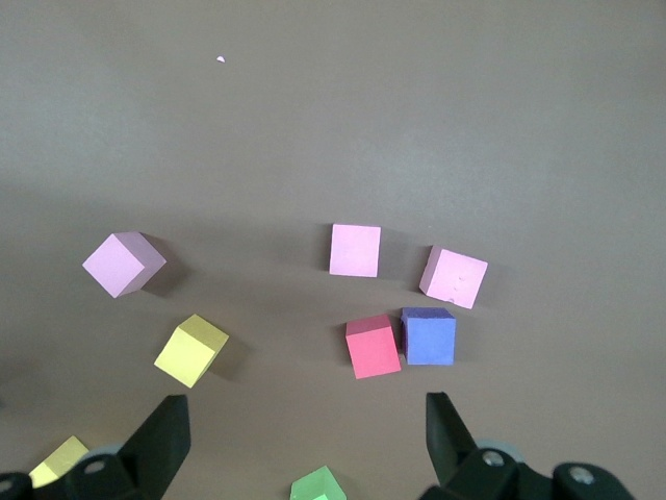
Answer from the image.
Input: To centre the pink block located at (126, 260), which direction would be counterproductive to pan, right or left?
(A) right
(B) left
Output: A
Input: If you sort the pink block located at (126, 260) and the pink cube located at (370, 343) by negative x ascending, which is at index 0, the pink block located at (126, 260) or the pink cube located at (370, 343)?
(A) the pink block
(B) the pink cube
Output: B
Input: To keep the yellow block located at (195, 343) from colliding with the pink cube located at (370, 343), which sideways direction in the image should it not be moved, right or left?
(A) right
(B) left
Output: A
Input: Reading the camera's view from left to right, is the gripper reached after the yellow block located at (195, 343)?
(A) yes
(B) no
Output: A
